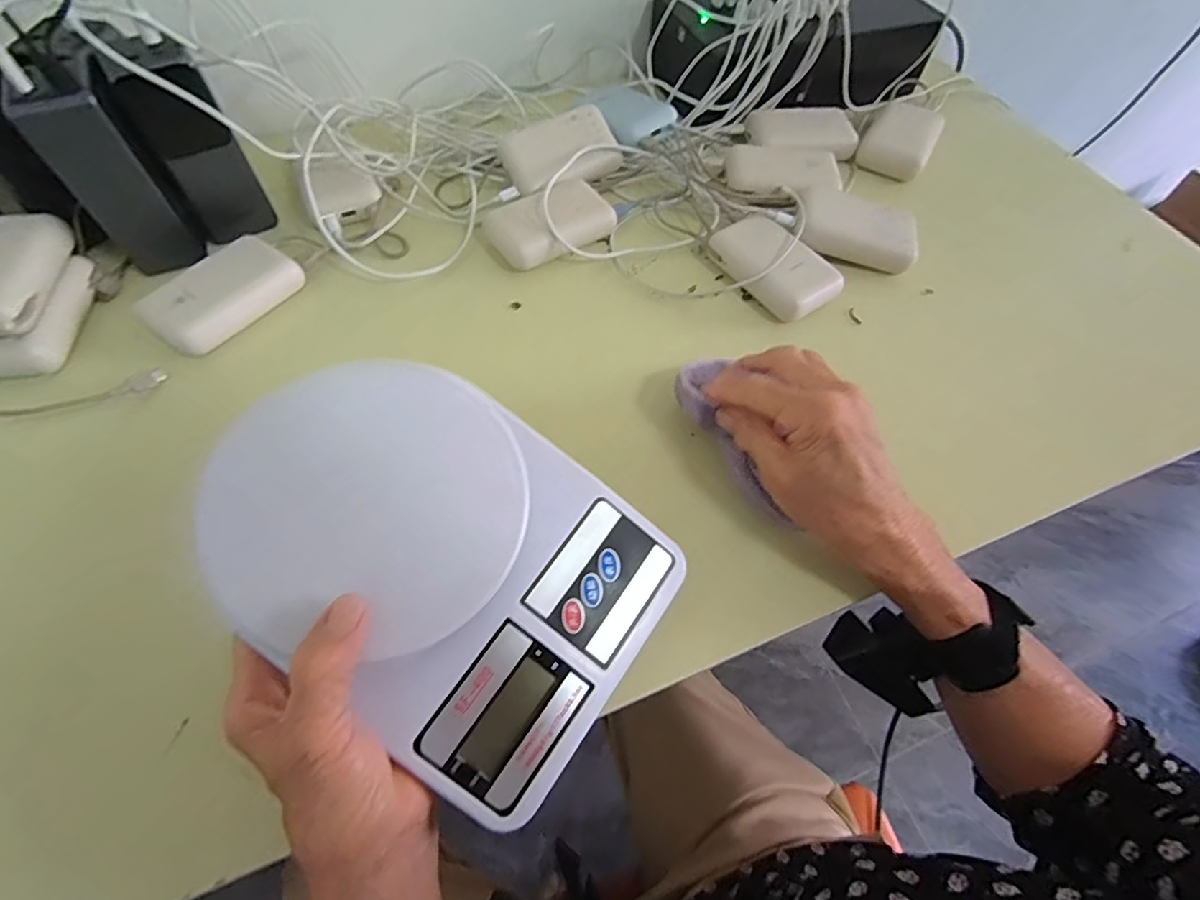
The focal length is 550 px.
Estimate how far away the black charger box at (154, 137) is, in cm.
39.1
